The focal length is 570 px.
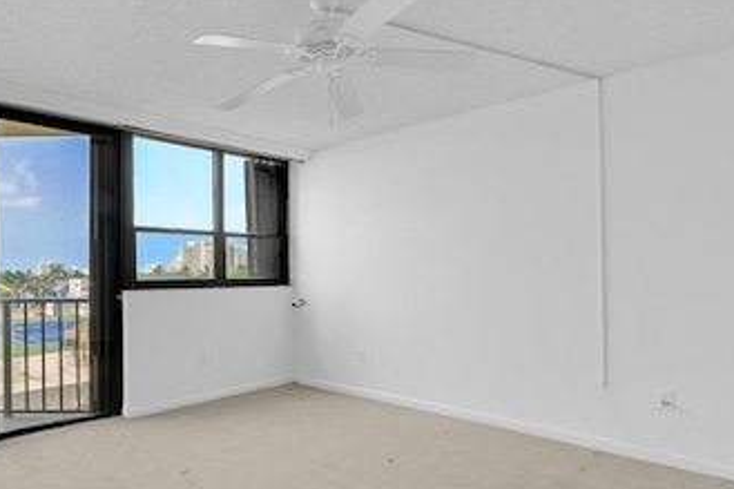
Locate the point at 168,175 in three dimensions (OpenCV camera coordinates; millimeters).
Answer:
(-1760, -599, 4783)

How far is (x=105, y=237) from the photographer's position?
14.0ft

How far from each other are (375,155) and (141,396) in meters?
2.89

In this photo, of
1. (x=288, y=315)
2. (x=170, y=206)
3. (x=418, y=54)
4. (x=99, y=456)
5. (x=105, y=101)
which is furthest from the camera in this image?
(x=288, y=315)

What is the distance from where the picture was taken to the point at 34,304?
3.86m

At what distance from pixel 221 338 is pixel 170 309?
62cm

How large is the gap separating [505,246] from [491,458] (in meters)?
1.54

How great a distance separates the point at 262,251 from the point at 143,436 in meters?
2.36

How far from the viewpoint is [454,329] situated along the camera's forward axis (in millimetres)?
4601

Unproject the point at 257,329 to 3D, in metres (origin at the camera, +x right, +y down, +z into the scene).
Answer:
(-1.10, 0.83, 5.38)

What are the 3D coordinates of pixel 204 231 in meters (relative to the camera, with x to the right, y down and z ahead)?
(-1.54, -0.12, 5.09)

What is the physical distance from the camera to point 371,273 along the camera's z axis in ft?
17.0

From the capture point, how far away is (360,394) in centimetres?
513

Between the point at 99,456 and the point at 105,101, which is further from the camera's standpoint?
the point at 105,101

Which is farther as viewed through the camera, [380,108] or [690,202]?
[380,108]

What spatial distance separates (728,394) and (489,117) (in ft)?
7.68

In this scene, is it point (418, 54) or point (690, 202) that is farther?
point (690, 202)

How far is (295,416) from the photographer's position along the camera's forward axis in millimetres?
4407

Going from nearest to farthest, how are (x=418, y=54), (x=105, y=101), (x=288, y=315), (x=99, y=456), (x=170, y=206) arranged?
(x=418, y=54), (x=99, y=456), (x=105, y=101), (x=170, y=206), (x=288, y=315)

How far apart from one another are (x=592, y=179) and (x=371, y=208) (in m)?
1.89

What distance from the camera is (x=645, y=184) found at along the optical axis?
3.77 m

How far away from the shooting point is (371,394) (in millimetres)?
5072

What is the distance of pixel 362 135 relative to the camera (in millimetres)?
5193
